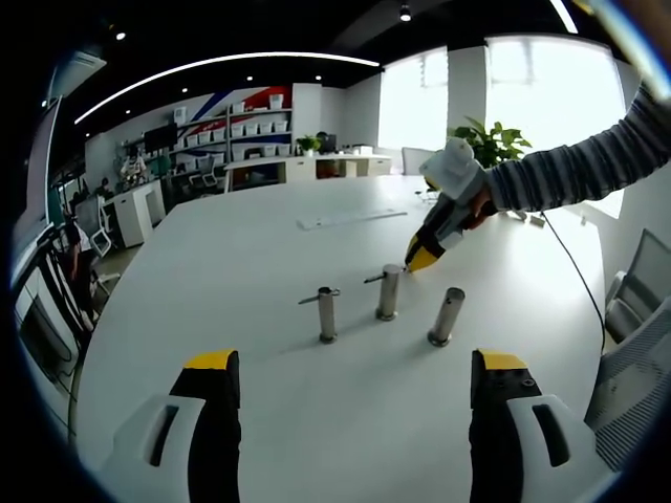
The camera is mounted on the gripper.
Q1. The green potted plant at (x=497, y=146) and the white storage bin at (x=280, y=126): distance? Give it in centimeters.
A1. 487.7

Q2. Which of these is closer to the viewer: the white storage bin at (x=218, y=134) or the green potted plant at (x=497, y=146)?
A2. green potted plant

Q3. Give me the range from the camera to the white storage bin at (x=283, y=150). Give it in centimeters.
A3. 446.2

